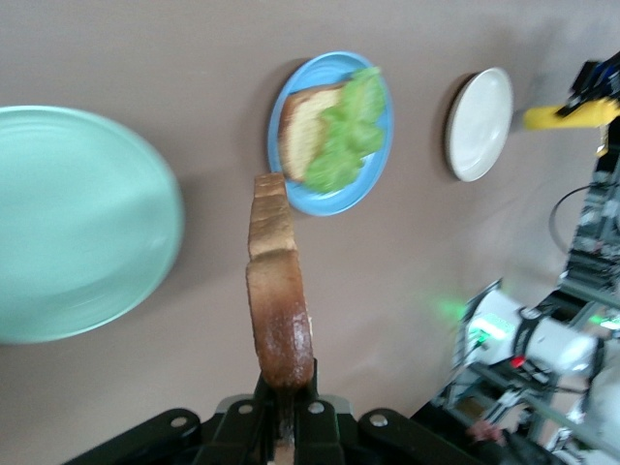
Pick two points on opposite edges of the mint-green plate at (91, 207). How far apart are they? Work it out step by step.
Physical span ≈ 19.8 cm
Opposite edges: (91, 113), (91, 328)
Apparent span = 328 - 113 = 215 px
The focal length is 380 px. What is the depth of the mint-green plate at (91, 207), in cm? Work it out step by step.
Depth = focal length × physical span / apparent span = 380 × 19.8 / 215 = 35.0 cm
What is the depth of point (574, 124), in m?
0.73
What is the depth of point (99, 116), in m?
0.32
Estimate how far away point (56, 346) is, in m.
0.36
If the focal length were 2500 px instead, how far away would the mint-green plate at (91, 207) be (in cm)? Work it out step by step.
Depth = focal length × physical span / apparent span = 2500 × 19.8 / 215 = 230.2 cm
